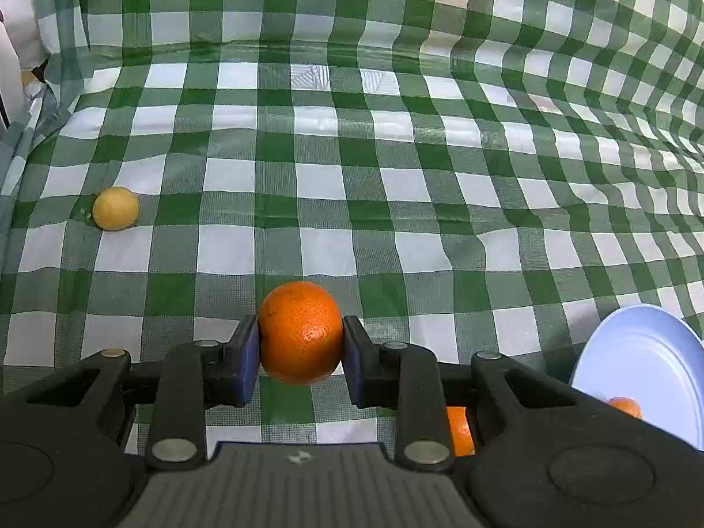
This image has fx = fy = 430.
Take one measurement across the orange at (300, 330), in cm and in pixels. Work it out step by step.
Actual span ≈ 3.5 cm
Edge pixels: (300, 281), (300, 384)
Apparent span = 384 - 281 = 103 px
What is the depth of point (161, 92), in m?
0.318
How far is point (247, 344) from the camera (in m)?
0.113
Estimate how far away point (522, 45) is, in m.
0.360
